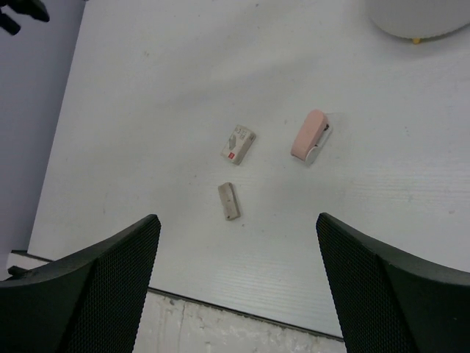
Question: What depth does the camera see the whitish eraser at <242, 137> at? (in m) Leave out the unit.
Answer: 0.428

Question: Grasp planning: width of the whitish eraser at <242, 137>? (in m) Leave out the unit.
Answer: 0.032

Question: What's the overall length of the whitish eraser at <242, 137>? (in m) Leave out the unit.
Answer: 0.053

